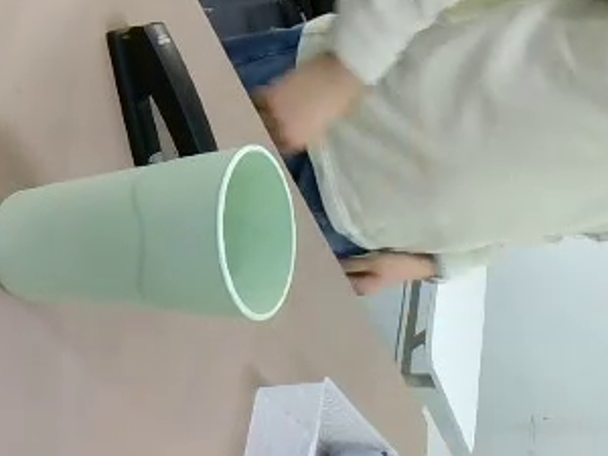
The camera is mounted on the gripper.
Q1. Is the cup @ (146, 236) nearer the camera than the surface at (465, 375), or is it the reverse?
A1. Should be the cup @ (146, 236).

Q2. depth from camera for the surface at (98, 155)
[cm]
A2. It's 49.8 centimeters away.

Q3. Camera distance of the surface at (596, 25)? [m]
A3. Roughly 0.780 meters from the viewpoint.

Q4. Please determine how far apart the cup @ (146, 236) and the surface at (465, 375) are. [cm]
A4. Close to 155.7 centimeters.

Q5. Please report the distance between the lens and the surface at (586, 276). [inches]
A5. 126.6 inches or so.

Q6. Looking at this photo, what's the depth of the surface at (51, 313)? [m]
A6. It's roughly 0.445 meters from the lens.

